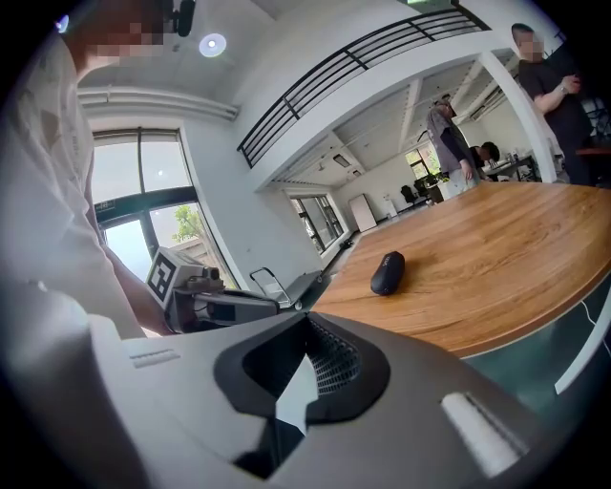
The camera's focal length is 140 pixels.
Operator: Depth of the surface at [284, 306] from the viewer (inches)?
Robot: The depth is 82.0 in.
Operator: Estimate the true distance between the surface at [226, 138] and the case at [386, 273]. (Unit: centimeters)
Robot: About 416.3 cm, straight-line.
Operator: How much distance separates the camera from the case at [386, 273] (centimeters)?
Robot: The camera is 31.4 cm from the case at [386, 273].
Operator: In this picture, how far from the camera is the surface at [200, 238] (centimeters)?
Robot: Depth: 229.1 cm.
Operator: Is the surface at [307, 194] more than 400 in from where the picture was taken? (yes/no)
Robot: no
